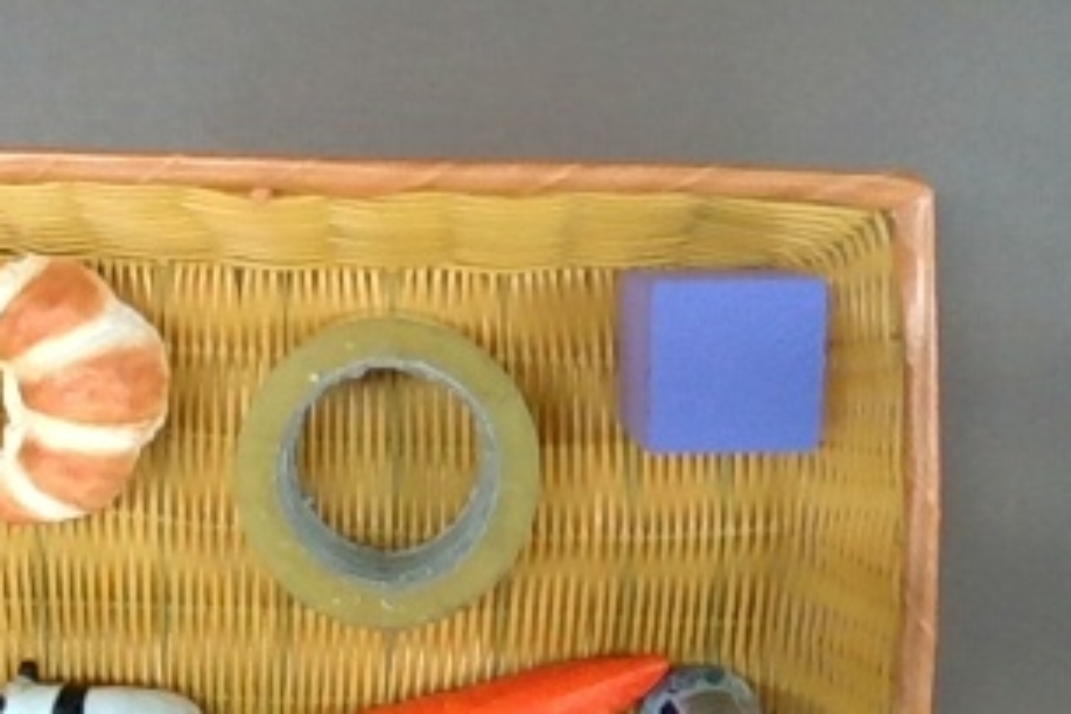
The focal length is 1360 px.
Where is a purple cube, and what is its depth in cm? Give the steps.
Position in the image: (722, 348)
Edges: (722, 271), (722, 453)
Span in pixels = 453 − 271 = 182 px
Physical span ≈ 6.3 cm
Depth = focal length × physical span ÷ span in pixels = 1360 × 6.3 ÷ 182 = 47.1 cm
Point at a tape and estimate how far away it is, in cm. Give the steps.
Position in the image: (358, 582)
Edges: (386, 320), (386, 628)
Span in pixels = 628 − 320 = 308 px
Physical span ≈ 11.2 cm
Depth = focal length × physical span ÷ span in pixels = 1360 × 11.2 ÷ 308 = 49.5 cm
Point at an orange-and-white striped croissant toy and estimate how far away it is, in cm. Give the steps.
Position in the image: (78, 355)
Edges: (41, 258), (77, 514)
Span in pixels = √((77 − 41)² + (514 − 258)²) = 259 px
Physical span ≈ 9.5 cm
Depth = focal length × physical span ÷ span in pixels = 1360 × 9.5 ÷ 259 = 49.9 cm
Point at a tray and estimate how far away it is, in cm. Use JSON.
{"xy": [785, 572], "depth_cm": 53.5}
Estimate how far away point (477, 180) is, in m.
0.465
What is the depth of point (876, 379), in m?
0.486
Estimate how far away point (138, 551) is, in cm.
54.0
